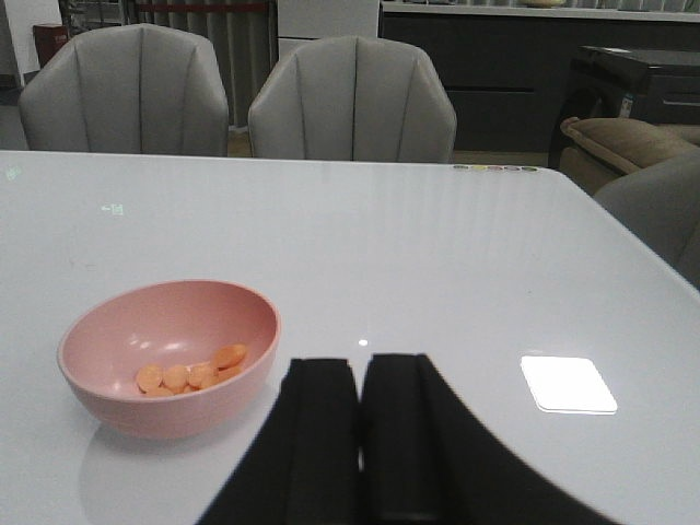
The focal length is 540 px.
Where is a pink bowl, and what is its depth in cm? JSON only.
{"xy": [166, 323], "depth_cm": 40.1}
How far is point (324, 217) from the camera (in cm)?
68.7
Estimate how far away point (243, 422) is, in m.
0.358
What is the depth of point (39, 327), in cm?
44.8
